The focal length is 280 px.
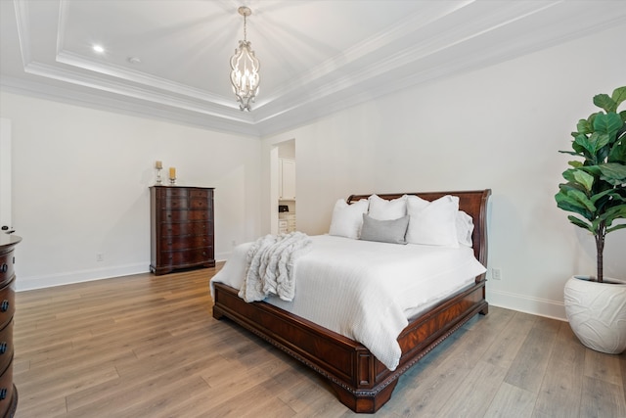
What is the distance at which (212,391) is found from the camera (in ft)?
5.17

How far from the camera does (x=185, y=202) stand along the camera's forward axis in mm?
4461

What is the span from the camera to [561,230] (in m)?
2.49

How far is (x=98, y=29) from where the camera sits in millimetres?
2826

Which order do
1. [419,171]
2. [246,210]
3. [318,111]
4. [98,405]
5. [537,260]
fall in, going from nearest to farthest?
[98,405], [537,260], [419,171], [318,111], [246,210]

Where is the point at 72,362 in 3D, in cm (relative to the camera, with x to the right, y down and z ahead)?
(-164, 105, 189)

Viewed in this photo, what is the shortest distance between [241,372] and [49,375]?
3.96ft

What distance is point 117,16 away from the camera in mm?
2619

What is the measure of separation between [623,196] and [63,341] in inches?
170

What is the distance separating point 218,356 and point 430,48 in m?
3.46

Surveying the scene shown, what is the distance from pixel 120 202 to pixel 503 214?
5.11 metres

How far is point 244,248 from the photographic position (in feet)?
8.06

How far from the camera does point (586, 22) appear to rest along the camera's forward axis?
2334 millimetres

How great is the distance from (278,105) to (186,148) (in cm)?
180

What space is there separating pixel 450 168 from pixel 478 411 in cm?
242

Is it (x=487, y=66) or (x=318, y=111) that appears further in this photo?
(x=318, y=111)

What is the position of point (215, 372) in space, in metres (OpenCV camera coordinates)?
(-0.62, 1.04, 1.76)

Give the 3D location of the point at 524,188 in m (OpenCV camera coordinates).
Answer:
(2.05, -0.20, 2.67)

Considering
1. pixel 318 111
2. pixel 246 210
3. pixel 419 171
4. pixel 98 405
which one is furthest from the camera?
pixel 246 210

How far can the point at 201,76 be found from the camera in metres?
3.93

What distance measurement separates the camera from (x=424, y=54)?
9.70ft

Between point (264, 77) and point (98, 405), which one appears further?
point (264, 77)

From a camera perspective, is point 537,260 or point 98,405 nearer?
point 98,405
